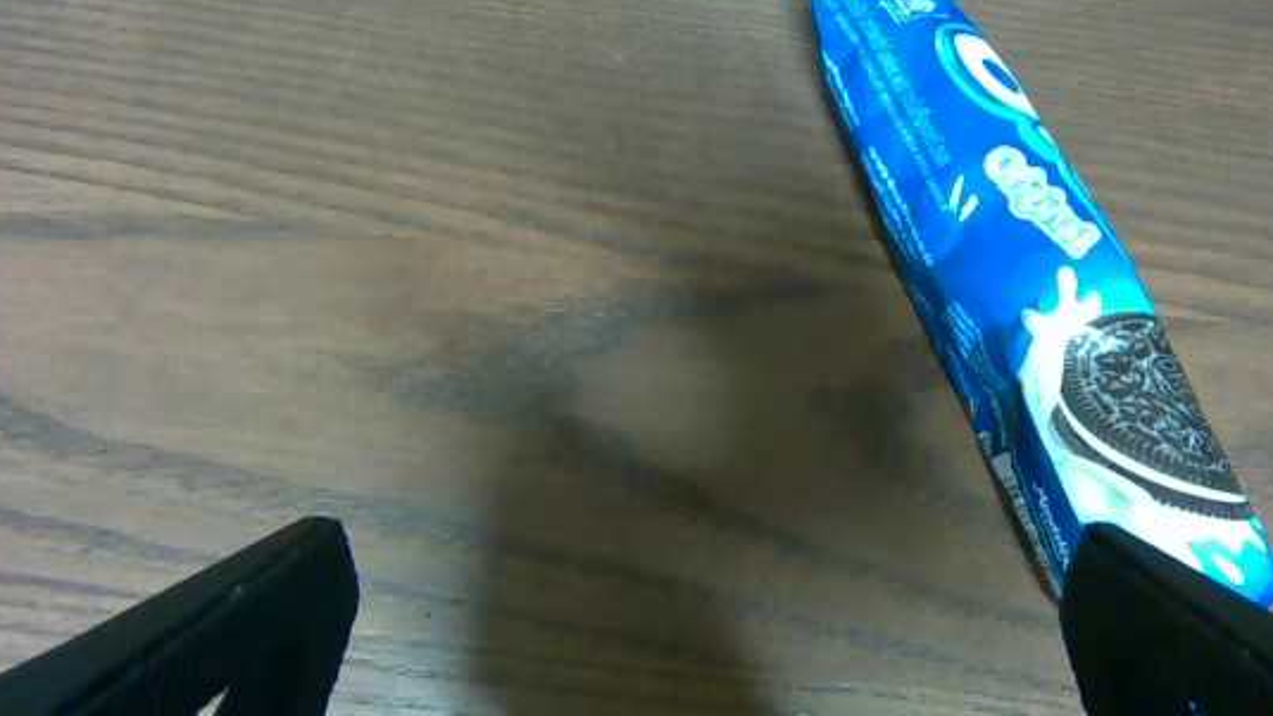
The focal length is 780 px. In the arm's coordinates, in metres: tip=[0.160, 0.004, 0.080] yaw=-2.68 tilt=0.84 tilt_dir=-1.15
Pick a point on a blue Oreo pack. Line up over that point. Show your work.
Blue Oreo pack: pixel (1095, 438)
Going straight down, the gripper lands at: (679, 580)
Gap right in the image ≈ 0.084 m
Gap up in the image ≈ 0.027 m
Image right, in the arm's axes = (cos(yaw), sin(yaw)) = (cos(-2.68), sin(-2.68)) = (-0.895, -0.445)
Image up, in the arm's axes = (-sin(yaw), cos(yaw)) = (0.445, -0.895)
Move = gap right × image right + gap up × image up = 0.084 × (-0.895, -0.445) + 0.027 × (0.445, -0.895) = (-0.063, -0.062) m
Goal = tip + move = (0.160, 0.004) + (-0.063, -0.062) = (0.097, -0.058) m
Distance to move = √((-0.063)² + (-0.062)²) = 0.088 m
Lined up already (within 0.02 m)? 0.088 ≥ 0.02, so no
